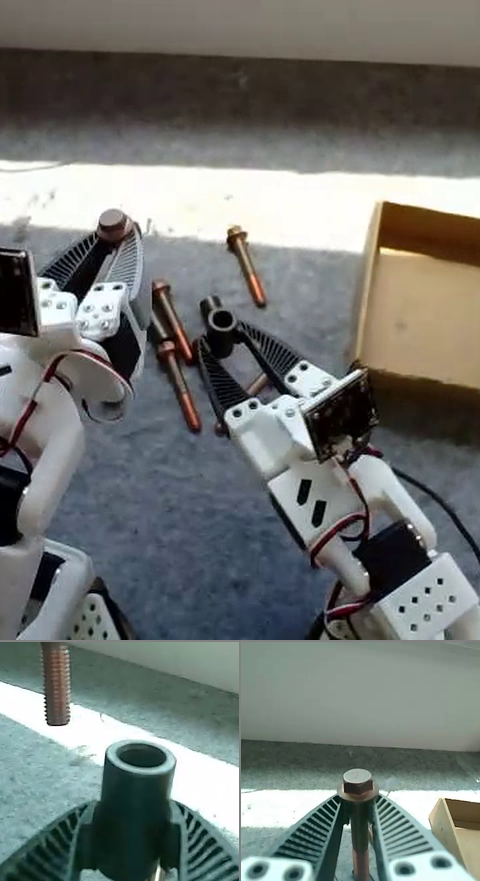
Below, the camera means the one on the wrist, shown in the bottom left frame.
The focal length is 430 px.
Input: Please give distance of the spot at pixel (95, 682) from the sleeve seen at (139, 787). Report lengths in millimetres. No need to be exact. Digits only.
Output: 435
Input: how far the spot at pixel (205, 870) from the spot at pixel (163, 701)
Report lengths in millimetres. No need to be exact. Digits only.
Output: 398
Input: Could you check which is nearer to the camera, the sleeve seen at (139, 787) or the spot at pixel (52, 778)?
Output: sleeve seen at (139, 787)
Input: Depth estimate for the spot at pixel (186, 690), please. Report lengths in millimetres. No need to be exact. Digits only.
Output: 508
Input: Determine the distance from the spot at pixel (5, 850) to the spot at pixel (186, 690). Report lengths in millimetres. No need to be exact. Digits only.
Output: 297
Input: How far away does the spot at pixel (163, 701) sit from the point where this was shot (millimetres)? No need to be exact. Digits only.
Output: 483
